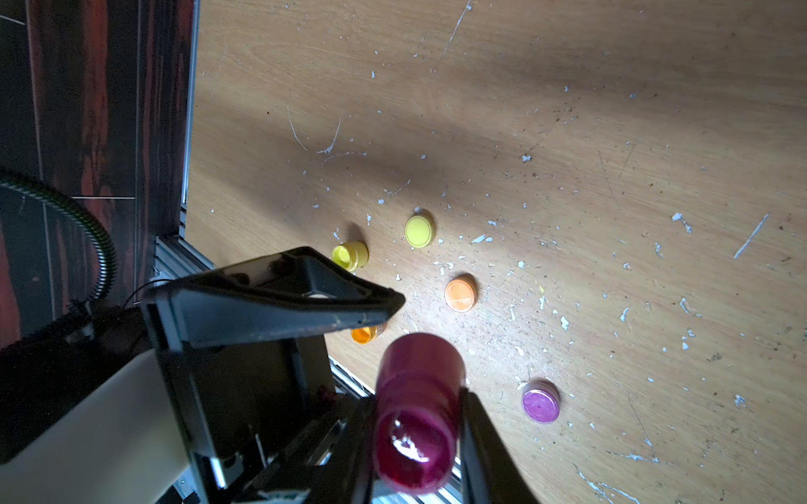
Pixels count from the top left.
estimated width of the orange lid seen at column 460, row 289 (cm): 3
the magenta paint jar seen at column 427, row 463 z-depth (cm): 8
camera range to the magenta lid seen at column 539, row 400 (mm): 264
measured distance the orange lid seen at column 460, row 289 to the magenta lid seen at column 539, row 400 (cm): 12
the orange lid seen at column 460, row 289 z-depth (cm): 29
